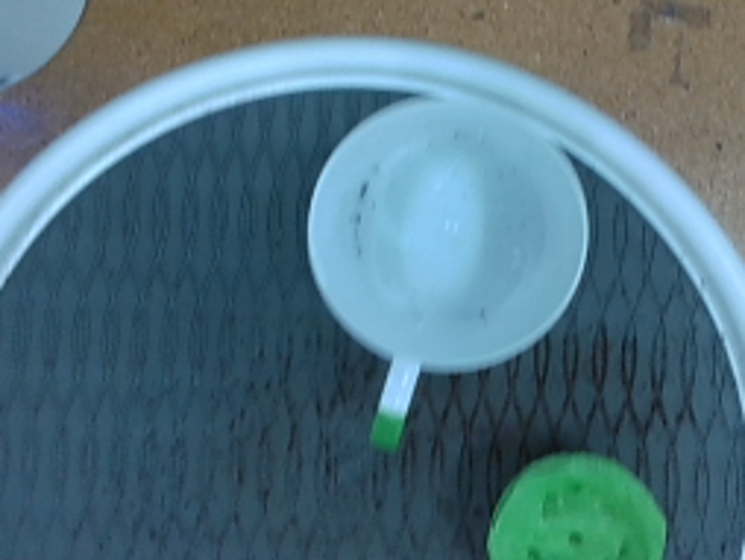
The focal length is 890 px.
The distance between the lens and the pod is 27.4 cm.
The span of the empty cup from edge to edge is 7.2 cm.
The empty cup sits 30.1 cm from the camera.
